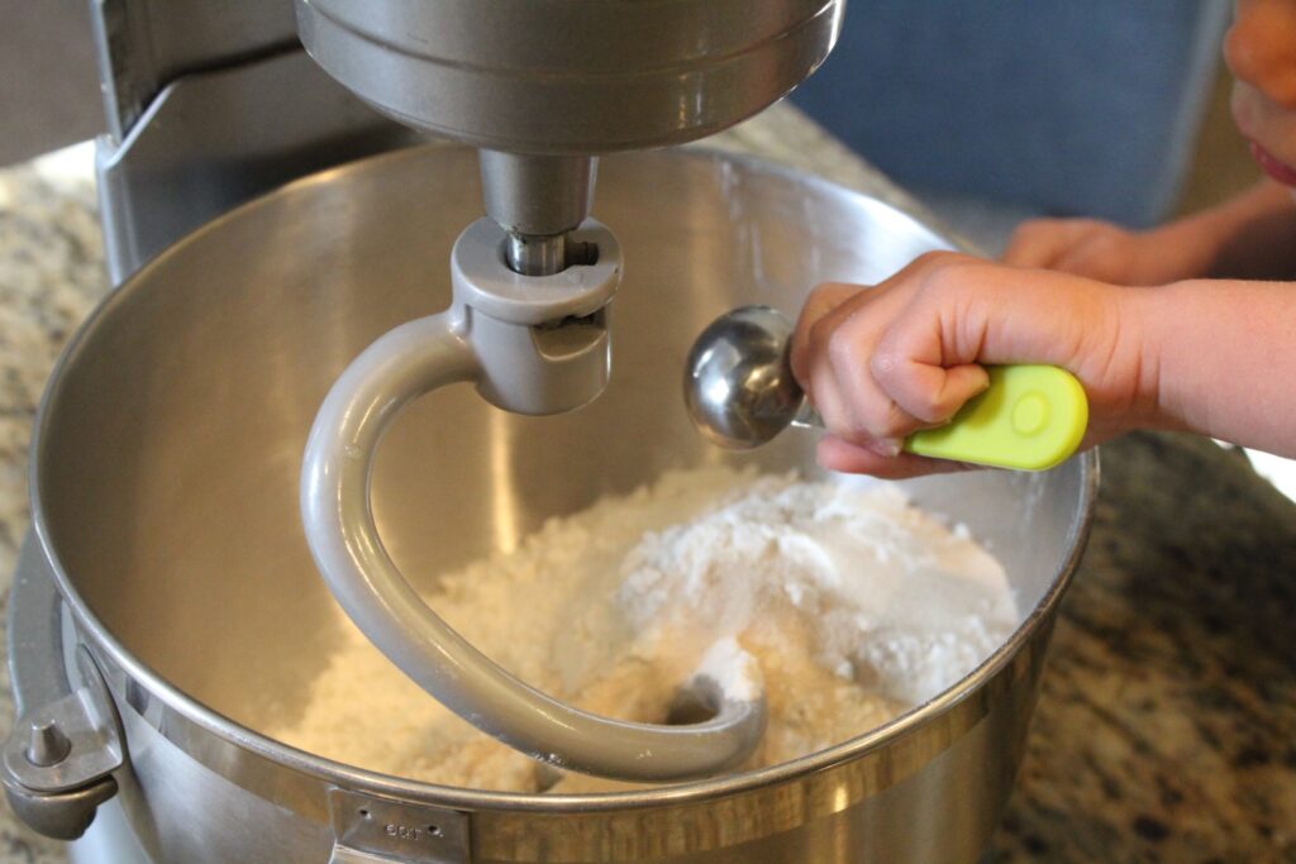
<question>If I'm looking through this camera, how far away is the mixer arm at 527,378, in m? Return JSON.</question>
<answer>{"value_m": 0.529}</answer>
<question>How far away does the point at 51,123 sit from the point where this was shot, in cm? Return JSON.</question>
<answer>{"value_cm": 63.8}</answer>
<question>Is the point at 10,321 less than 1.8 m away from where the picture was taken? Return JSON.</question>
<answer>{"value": true}</answer>
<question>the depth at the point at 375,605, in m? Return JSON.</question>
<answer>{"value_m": 0.524}</answer>
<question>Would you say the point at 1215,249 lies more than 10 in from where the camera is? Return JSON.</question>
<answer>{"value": true}</answer>
